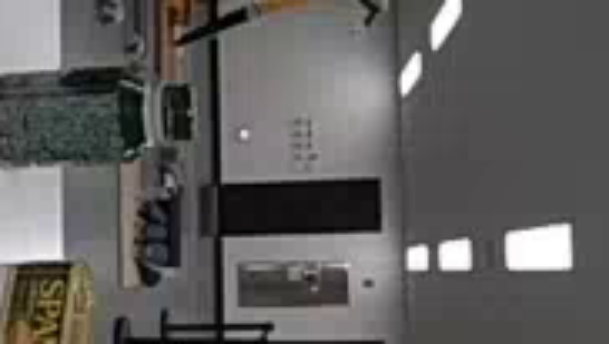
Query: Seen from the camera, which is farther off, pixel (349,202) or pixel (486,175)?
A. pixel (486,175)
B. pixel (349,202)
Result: B. pixel (349,202)
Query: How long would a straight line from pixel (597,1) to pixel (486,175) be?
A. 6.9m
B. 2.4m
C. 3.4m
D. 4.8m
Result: B. 2.4m
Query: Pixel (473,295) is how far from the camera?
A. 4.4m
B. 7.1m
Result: B. 7.1m
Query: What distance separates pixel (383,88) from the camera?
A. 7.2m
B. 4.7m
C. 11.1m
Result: C. 11.1m
